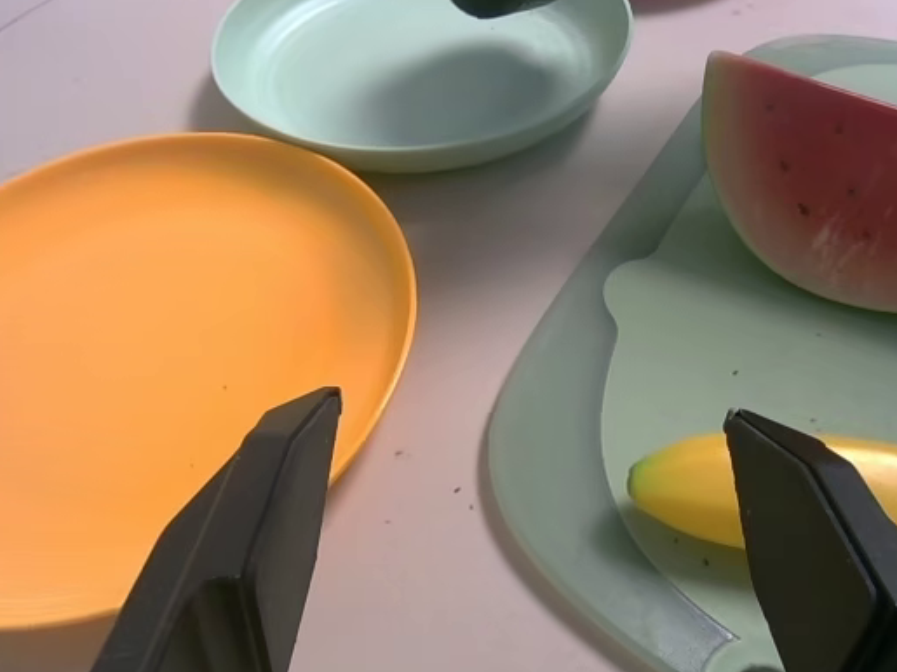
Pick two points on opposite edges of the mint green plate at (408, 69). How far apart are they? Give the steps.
True span ≈ 19.0 cm
Edges: (211, 69), (619, 69)
Apparent span = 619 − 211 = 408 px
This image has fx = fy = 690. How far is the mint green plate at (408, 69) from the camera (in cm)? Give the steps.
Distance from the camera = focal length × true span / apparent span = 690 × 19.0 / 408 = 32.1 cm
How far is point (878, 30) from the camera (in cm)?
34.4
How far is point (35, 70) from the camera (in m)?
0.377
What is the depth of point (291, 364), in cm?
24.5
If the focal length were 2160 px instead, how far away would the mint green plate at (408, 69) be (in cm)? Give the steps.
Distance from the camera = focal length × true span / apparent span = 2160 × 19.0 / 408 = 100.6 cm
